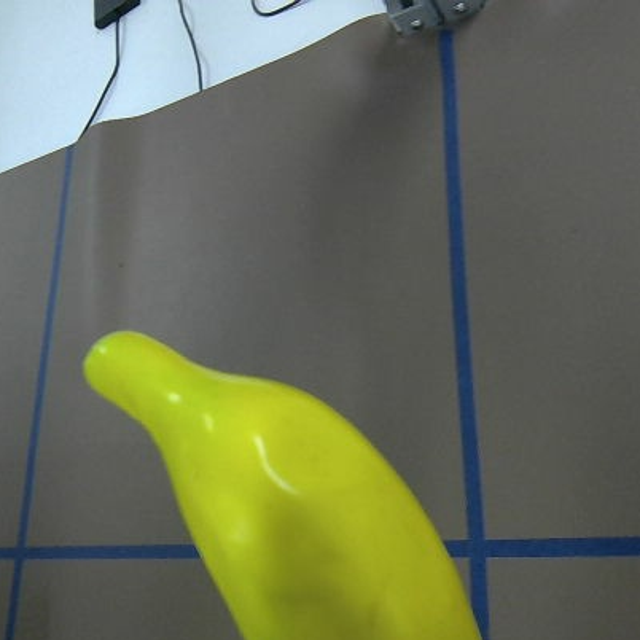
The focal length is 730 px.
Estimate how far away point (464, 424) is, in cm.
44.7
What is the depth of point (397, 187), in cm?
51.7
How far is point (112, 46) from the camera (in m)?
0.927
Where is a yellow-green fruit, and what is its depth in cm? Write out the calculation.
Position in the image: (331, 569)
Edge pixels: (220, 589), (412, 493)
Apparent size = sqrt((412 - 220)^2 + (589 - 493)^2) = 215 px
Actual size ≈ 3.7 cm
Distance = focal length * actual size / apparent size = 730 * 3.7 / 215 = 12.6 cm
